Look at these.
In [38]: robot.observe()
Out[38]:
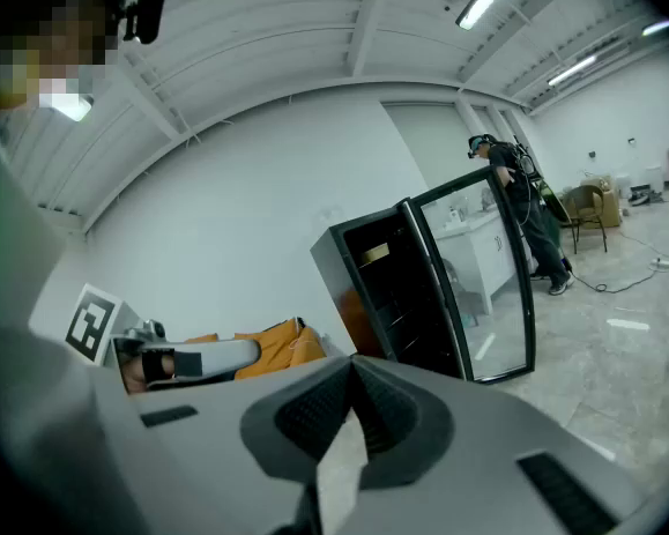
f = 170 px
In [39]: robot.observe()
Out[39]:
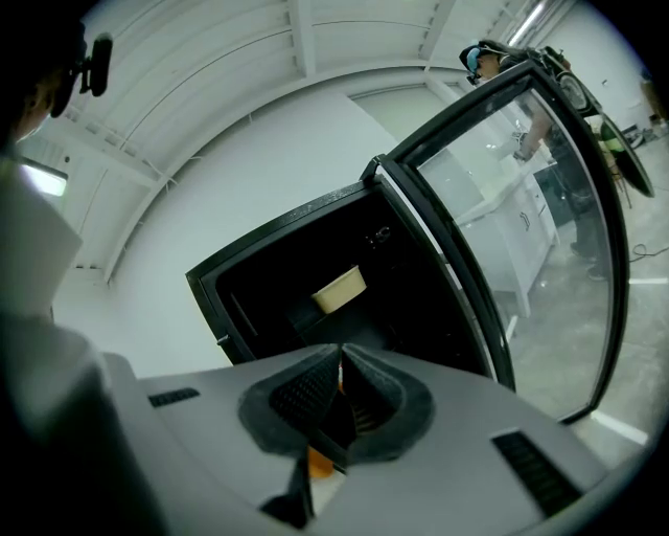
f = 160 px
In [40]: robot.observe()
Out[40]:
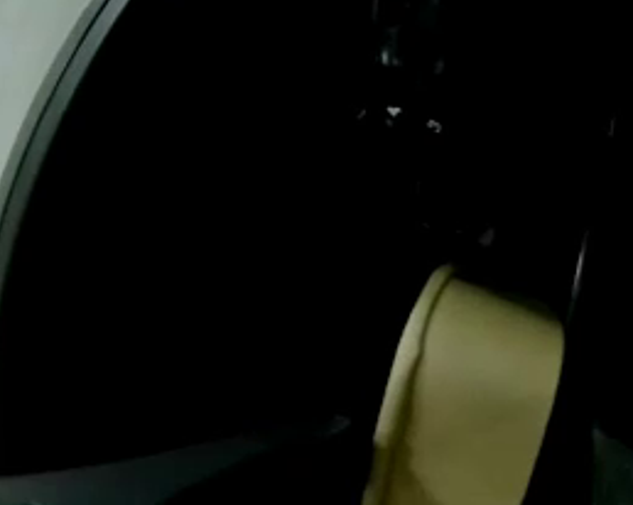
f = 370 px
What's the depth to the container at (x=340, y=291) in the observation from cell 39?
~285 millimeters

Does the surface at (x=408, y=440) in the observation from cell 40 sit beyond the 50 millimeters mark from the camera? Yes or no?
Yes

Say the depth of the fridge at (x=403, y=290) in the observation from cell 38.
~868 millimeters

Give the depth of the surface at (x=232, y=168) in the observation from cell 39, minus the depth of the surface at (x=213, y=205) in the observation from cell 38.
-264 millimeters

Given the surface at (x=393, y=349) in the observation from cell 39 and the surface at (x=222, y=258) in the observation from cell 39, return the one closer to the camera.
The surface at (x=222, y=258) in the observation from cell 39

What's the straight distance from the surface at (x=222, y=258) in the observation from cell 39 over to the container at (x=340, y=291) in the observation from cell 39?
~199 millimeters

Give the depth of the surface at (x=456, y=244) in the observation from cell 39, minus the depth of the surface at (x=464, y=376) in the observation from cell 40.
125 millimeters

